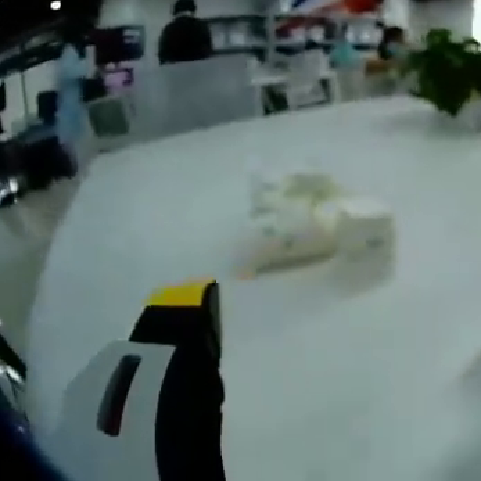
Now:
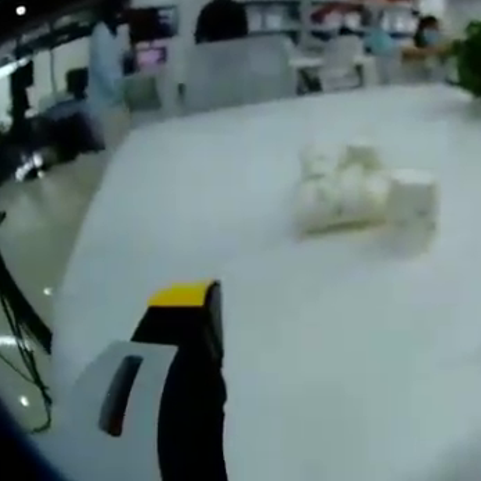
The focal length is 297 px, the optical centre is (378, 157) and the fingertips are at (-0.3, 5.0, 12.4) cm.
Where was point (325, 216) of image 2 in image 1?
[275, 251]
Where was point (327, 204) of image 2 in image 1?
[276, 238]
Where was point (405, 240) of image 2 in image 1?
[361, 272]
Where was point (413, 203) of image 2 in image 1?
[366, 236]
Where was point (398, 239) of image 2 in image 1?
[354, 271]
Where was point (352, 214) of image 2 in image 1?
[305, 246]
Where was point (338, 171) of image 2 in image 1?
[289, 201]
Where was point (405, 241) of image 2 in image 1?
[362, 274]
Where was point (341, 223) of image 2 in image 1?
[295, 257]
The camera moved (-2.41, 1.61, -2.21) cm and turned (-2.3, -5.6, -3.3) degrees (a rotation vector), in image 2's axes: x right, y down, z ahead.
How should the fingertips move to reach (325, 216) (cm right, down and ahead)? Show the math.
In image 1: (275, 251)
Lens distortion: too large to triangulate
Depth by eye ≈ 32.8 cm
Right of the camera ≈ -6.1 cm
Down from the camera ≈ 6.7 cm
Offset = (right, down, depth) - fingertips = (-6.1, 6.7, 32.8) - (-0.3, 5.0, 12.4) = (-5.8, 1.7, 20.4) cm
Is that point where the fingertips would close? no
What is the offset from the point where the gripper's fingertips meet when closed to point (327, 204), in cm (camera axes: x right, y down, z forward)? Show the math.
In image 1: (276, 238)
Lens distortion: too large to triangulate
Depth by eye ≈ 32.6 cm
Right of the camera = (x - centre x) * depth / focal length = (327 - 378) * 32.6 / 297 = -5.6 cm
Down from the camera = (y - centre y) * depth / focal length = (204 - 157) * 32.6 / 297 = 5.2 cm
Offset = (right, down, depth) - fingertips = (-5.6, 5.2, 32.6) - (-0.3, 5.0, 12.4) = (-5.3, 0.2, 20.2) cm
Is that point where the fingertips would close? no
